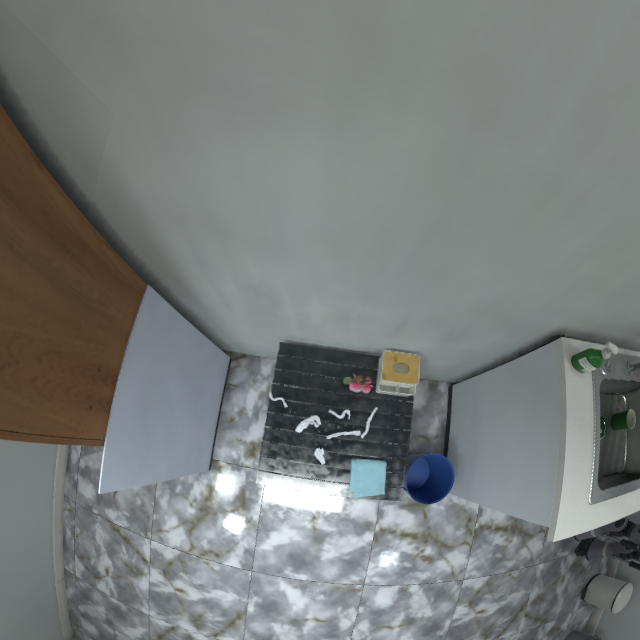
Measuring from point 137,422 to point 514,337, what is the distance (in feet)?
4.038

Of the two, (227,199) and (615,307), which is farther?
(615,307)

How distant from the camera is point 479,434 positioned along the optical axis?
3.700 ft

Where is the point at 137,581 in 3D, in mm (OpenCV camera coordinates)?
(-1085, 1554, 1082)

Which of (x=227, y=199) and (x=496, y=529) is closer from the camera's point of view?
(x=227, y=199)

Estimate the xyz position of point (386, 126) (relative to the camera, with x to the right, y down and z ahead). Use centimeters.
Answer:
(8.2, -23.9, 31.6)

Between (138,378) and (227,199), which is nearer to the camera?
(227,199)

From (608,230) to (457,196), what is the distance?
12.26 inches

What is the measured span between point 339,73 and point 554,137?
0.278 m

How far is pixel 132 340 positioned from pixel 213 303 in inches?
12.19

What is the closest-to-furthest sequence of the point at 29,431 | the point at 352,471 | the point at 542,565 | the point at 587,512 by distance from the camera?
the point at 29,431 < the point at 587,512 < the point at 352,471 < the point at 542,565

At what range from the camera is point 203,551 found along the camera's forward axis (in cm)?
121.1

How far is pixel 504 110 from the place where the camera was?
24.8 cm

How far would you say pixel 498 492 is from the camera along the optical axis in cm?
86.4

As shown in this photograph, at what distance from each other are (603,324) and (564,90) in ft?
2.651

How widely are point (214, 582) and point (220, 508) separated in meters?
0.481

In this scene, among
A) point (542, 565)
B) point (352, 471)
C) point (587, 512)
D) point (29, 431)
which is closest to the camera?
point (29, 431)

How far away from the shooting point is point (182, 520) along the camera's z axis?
4.167ft

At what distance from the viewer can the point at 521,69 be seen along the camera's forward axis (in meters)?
0.192

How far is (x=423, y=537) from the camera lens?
1.269m

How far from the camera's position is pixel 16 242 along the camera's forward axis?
1.048ft

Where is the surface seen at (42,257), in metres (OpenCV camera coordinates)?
(-0.520, -0.117, 0.390)

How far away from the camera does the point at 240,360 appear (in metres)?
1.606
